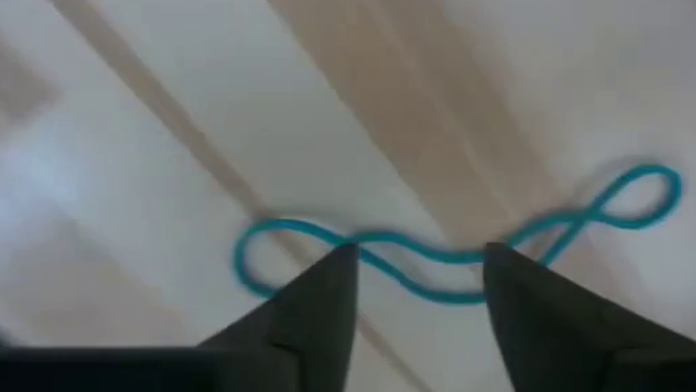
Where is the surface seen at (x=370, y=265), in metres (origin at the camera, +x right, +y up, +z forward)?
(0.008, -0.024, 0.150)

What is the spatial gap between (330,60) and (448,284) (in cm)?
8.5

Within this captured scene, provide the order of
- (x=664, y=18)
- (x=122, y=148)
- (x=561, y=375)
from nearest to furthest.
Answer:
(x=561, y=375) < (x=664, y=18) < (x=122, y=148)

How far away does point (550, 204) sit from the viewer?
13.7 cm

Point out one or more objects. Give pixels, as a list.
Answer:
- teal band (450, 256)

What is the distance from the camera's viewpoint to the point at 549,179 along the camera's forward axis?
0.133m

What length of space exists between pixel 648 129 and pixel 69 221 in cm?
18.4

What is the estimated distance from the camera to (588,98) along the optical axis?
0.122m

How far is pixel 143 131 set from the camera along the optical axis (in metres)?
0.133

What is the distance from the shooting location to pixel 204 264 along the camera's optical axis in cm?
15.2

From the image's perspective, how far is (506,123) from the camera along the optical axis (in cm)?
12.7

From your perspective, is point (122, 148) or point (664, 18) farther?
point (122, 148)

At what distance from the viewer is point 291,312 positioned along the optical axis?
70 mm

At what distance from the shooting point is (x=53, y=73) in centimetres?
12.7

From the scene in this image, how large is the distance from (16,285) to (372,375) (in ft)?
0.426

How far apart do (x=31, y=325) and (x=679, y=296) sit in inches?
9.23

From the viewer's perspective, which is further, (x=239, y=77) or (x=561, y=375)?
(x=239, y=77)

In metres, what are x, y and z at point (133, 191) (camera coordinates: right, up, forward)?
(-0.067, 0.002, 0.142)
